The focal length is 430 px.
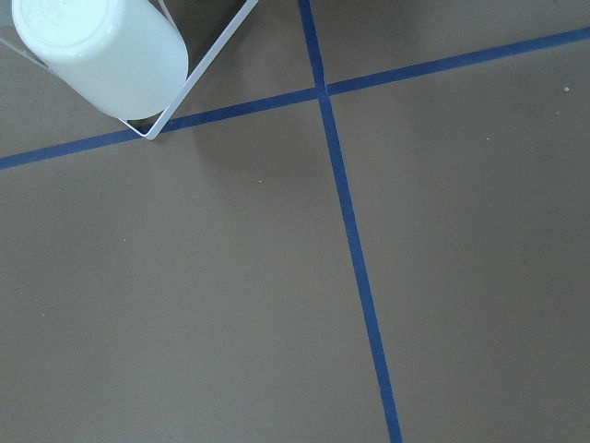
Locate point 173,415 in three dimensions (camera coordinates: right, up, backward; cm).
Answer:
(-10.4, -16.4, -36.7)

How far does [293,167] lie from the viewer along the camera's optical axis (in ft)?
1.196

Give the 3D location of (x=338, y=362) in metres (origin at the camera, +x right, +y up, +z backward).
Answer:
(0.036, -0.116, -0.361)

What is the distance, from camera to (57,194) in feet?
1.227

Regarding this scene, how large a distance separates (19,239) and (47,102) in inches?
4.81

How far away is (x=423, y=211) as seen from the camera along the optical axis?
0.359 meters

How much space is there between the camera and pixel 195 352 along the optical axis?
367 millimetres

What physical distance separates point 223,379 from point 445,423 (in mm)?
189

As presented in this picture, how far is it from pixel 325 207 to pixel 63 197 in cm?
22.9

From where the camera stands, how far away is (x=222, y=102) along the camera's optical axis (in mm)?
368

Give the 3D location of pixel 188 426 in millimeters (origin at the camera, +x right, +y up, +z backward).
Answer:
(-91, -173, -367)

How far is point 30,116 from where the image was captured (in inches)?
14.79

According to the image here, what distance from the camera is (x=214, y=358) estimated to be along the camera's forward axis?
0.366m

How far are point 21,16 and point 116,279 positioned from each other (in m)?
0.222

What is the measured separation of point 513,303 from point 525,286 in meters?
0.017

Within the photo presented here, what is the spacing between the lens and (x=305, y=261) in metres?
0.363

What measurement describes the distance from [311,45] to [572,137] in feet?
0.757

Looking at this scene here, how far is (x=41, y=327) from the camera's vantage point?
0.374 m
